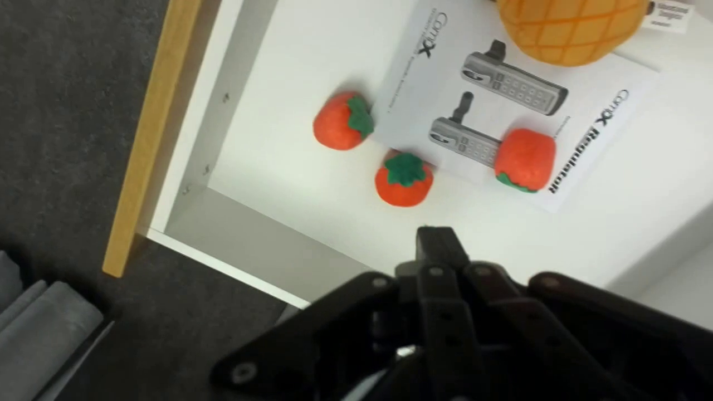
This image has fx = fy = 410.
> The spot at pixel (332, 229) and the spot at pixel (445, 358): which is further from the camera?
The spot at pixel (332, 229).
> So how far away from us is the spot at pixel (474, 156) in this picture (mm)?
402 millimeters.
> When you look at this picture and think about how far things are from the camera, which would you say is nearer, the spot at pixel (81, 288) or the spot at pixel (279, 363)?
The spot at pixel (279, 363).
